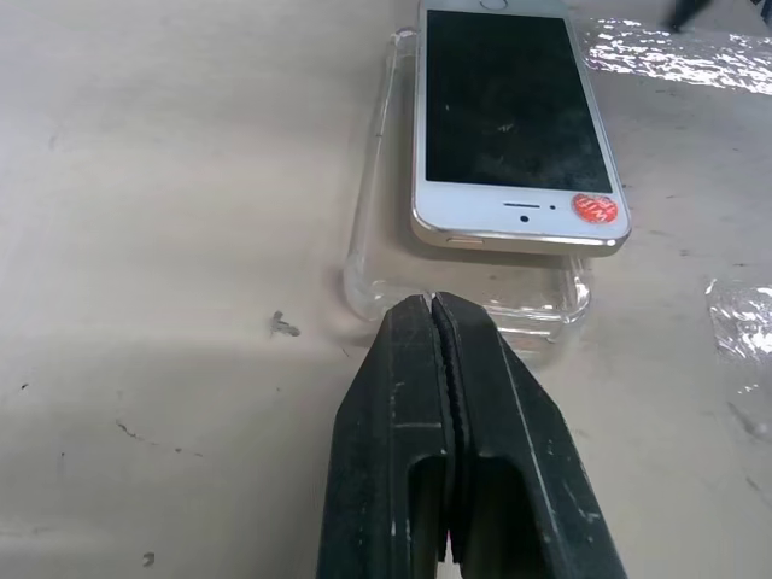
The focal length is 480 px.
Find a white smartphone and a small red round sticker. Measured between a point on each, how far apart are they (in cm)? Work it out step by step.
White smartphone: at (515, 171), depth ≈ 12.7 cm
Small red round sticker: at (594, 208), depth ≈ 12.0 cm
Difference across the image ≈ 2.1 cm
Depth difference = 12.7 − 12.0 = 0.7 cm
Total distance = √(difference across the image² + depth difference²) = √(2.1² + 0.7²) = 2.2 cm
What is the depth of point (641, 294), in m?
0.13
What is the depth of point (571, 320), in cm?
12.1
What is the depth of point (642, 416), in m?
0.11
